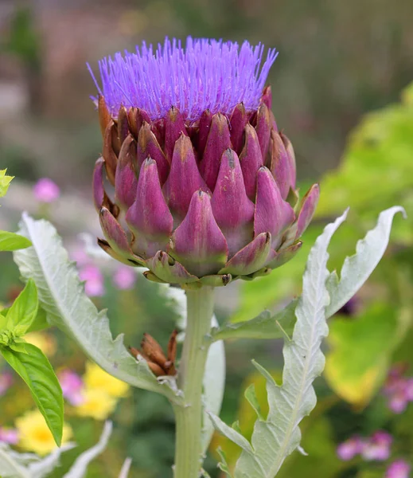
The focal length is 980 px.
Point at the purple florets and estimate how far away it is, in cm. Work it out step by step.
Pixel: (186, 78)
Endpoints: (95, 83), (269, 70)
Size in the image = √((269 − 95)² + (83 − 70)²) = 174 px
Real size ≈ 8.5 cm
Distance = focal length × real size ÷ size in the image = 980 × 8.5 ÷ 174 = 47.9 cm
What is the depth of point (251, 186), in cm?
47.6
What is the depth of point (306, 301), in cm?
48.1
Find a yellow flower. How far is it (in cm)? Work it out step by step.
Pixel: (38, 433)
Endpoints: (15, 424), (66, 442)
Size in the image = √((66 − 15)² + (442 − 424)²) = 54 px
Real size ≈ 3.9 cm
Distance = focal length × real size ÷ size in the image = 980 × 3.9 ÷ 54 = 70.8 cm
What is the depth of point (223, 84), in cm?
47.7
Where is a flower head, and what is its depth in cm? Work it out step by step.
Pixel: (196, 165)
Endpoints: (165, 43), (227, 282)
Size in the image = √((227 − 165)² + (282 − 43)²) = 247 px
Real size ≈ 11.9 cm
Distance = focal length × real size ÷ size in the image = 980 × 11.9 ÷ 247 = 47.2 cm
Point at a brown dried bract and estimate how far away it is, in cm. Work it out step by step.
Pixel: (157, 354)
Endpoints: (129, 347), (174, 364)
Size in the image = √((174 − 129)² + (364 − 347)²) = 48 px
Real size ≈ 2.6 cm
Distance = focal length × real size ÷ size in the image = 980 × 2.6 ÷ 48 = 53.1 cm
